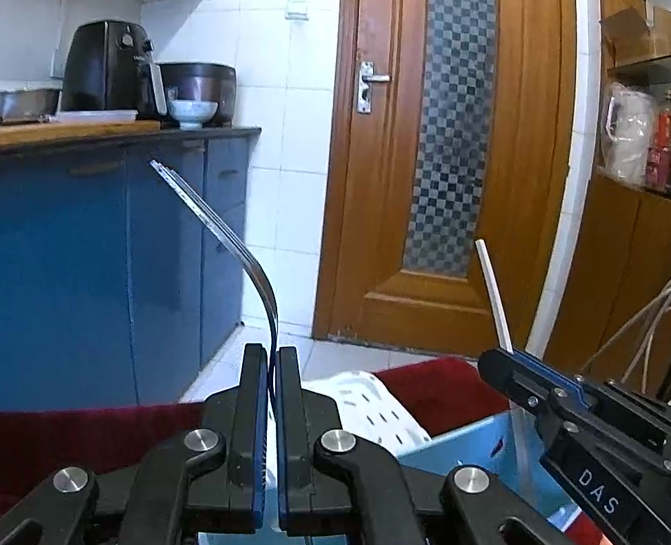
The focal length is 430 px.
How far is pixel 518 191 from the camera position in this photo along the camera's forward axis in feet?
4.692

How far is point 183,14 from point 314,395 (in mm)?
1706

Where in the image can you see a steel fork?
[209, 221]

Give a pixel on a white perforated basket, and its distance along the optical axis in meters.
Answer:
(382, 404), 0.292 meters

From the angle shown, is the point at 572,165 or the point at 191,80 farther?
the point at 572,165

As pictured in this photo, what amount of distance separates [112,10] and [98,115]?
35.57 inches

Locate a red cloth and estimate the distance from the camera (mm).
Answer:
(72, 446), 293 mm

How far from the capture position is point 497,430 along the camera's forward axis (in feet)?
0.656

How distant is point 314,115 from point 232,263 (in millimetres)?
615

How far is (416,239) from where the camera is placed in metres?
1.542

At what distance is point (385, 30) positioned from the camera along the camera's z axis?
4.270 ft

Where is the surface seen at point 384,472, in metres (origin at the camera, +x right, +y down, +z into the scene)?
(0.010, 0.039, 0.076)

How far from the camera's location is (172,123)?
1.069 m

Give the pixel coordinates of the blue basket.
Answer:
(472,439)

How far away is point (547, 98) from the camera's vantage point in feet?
4.278

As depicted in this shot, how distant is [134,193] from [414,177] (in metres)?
0.991

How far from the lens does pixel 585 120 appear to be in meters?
1.296

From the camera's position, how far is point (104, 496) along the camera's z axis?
2.46 inches

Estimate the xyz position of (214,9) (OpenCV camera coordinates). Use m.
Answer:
(-0.428, -0.995, 1.328)

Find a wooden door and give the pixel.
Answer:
[451,101]

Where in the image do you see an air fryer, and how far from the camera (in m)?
(109, 70), 0.865 m

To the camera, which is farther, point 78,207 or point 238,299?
point 238,299

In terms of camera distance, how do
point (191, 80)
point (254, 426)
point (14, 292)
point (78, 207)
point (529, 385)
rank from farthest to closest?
point (191, 80) → point (78, 207) → point (14, 292) → point (529, 385) → point (254, 426)
